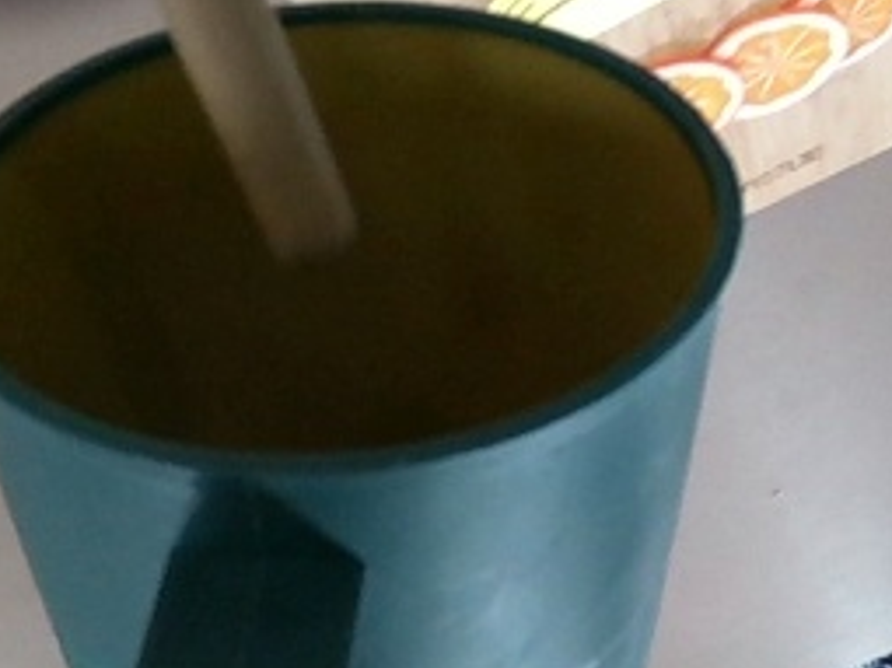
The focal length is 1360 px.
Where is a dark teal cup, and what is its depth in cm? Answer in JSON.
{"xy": [348, 505], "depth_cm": 11.3}
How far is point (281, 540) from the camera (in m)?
0.12
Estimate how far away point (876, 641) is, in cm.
148.2
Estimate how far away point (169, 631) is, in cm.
11.4
